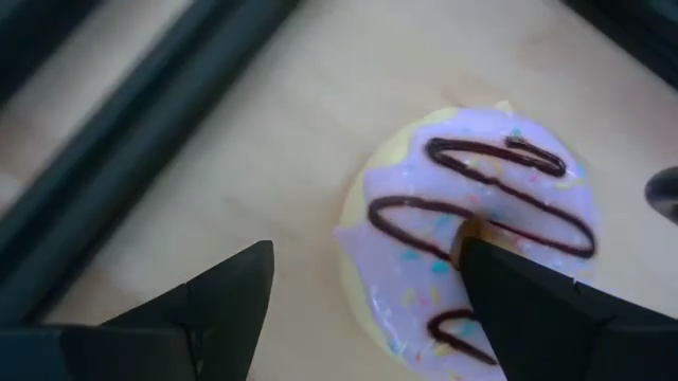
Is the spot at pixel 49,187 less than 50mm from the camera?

nope

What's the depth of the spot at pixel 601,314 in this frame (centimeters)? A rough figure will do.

That's 6cm.

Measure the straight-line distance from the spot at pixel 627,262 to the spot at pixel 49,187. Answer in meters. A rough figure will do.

That's roughly 0.21m.

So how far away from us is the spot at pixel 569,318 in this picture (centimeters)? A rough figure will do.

6cm, roughly.

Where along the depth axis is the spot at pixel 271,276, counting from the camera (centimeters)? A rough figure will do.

Depth: 10cm.

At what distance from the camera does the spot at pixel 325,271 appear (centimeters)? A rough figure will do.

Looks like 12cm.

